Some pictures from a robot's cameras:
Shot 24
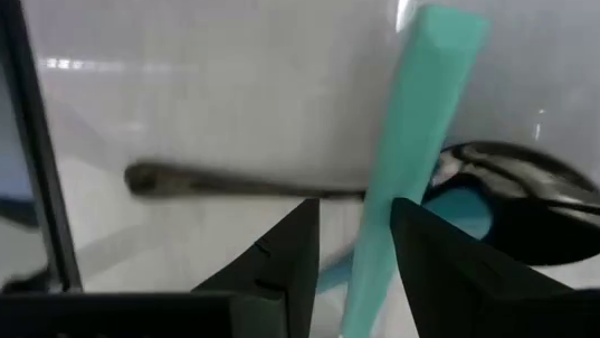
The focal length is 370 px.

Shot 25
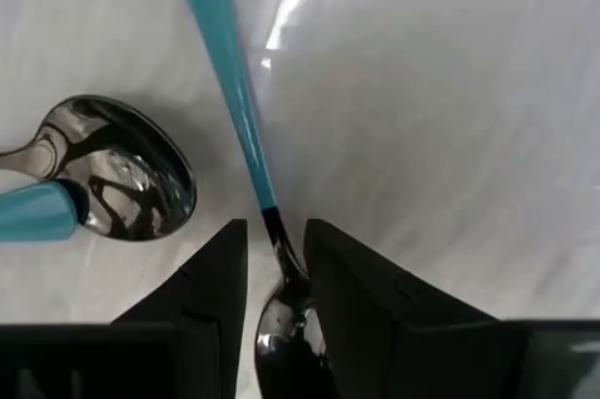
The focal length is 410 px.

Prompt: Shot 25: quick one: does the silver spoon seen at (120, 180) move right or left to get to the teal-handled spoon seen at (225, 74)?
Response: right

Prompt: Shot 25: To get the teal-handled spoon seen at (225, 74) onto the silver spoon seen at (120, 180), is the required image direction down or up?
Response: down

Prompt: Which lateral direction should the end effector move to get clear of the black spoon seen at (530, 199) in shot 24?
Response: left

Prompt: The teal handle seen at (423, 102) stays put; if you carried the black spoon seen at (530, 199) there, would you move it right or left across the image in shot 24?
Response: left

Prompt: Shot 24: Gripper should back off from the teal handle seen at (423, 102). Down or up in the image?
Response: down

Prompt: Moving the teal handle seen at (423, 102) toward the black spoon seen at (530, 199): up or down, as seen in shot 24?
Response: down

